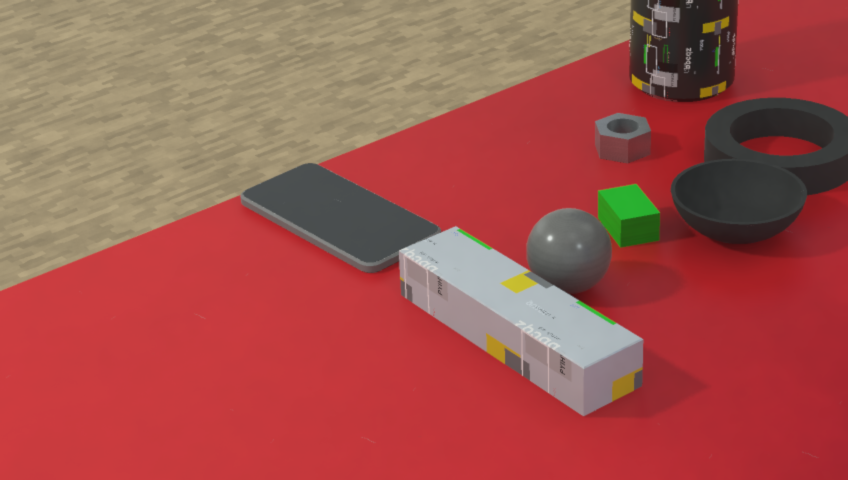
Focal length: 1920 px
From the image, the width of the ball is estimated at 0.06 metres.
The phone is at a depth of 1.36 metres.
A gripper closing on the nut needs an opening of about 0.04 metres.
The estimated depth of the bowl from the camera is 1.36 metres.
